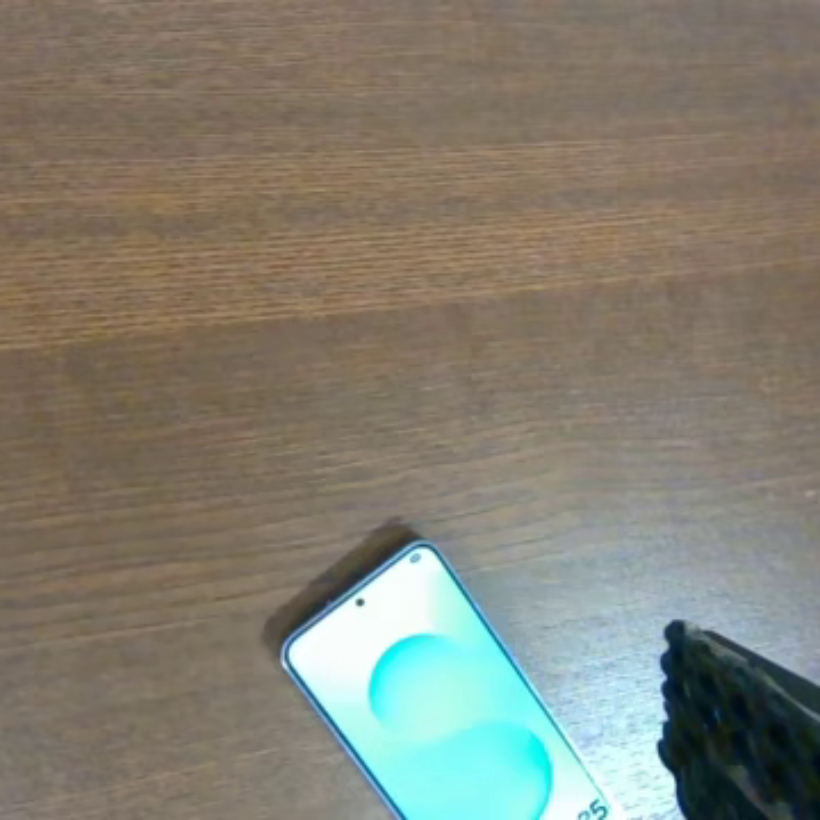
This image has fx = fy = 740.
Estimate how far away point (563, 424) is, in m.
0.29
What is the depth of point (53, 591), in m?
0.26
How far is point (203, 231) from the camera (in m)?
0.26
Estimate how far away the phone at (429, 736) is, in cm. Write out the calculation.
Real size ≈ 6.9 cm
Edges: (370, 778), (521, 674)
Apparent size = sqrt((521 - 370)^2 + (778 - 674)^2) = 183 px
Distance from the camera = focal length * real size / apparent size = 740 * 6.9 / 183 = 27.9 cm
